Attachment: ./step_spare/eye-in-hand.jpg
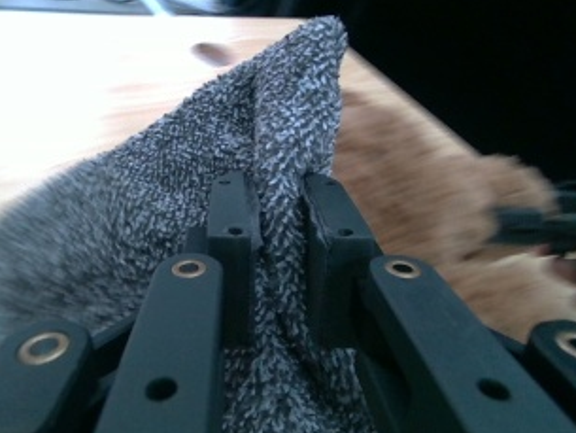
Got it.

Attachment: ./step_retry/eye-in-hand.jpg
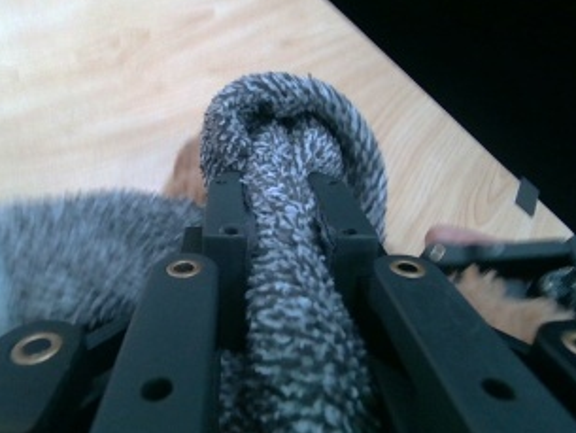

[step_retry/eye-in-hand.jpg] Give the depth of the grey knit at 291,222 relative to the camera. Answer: It's about 9.2 cm away.
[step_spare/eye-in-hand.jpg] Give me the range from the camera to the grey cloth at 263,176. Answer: About 10.5 cm.
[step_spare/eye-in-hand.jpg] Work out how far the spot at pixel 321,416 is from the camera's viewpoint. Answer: About 9.3 cm from the camera.
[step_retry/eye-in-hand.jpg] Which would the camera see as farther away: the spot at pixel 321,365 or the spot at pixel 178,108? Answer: The spot at pixel 178,108, by depth.
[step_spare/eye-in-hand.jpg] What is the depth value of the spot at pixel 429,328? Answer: About 6.3 cm from the camera.
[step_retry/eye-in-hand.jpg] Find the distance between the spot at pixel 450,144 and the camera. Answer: Its depth is about 40.5 cm.
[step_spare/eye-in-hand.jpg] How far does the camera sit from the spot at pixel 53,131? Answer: I'd say 27.3 cm.
